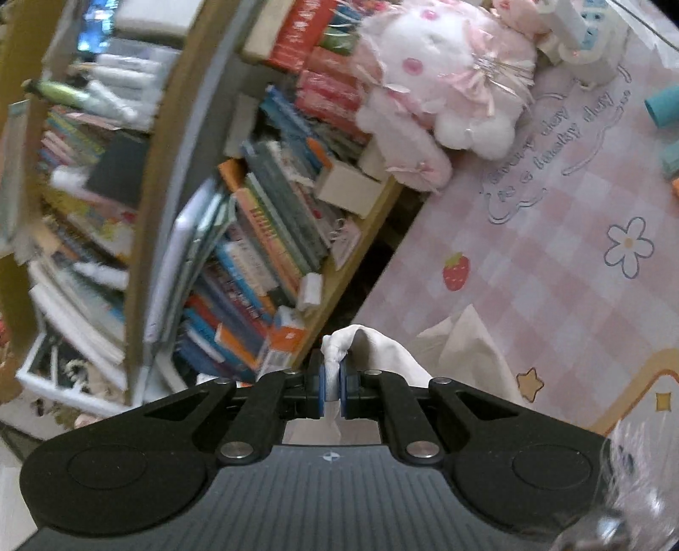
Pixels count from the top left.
[request] Does the camera see the pink checked cloth near (573, 254) at a greater distance than the spot at pixel (153, 243)?
[reply] Nope
[request] What's the camera depth reading for the bookshelf near (255, 237)? Reply in plain English.
[reply] Estimated at 47.9cm.
[request] Find the real distance, not the image one, between the bookshelf near (255, 237) and the spot at pixel (391, 155). Reply in plain English.
[reply] Straight line: 24.7cm.
[request] Would you say the pink-and-white plush toy near (450, 85) sits under 50cm away from the camera?
[reply] Yep
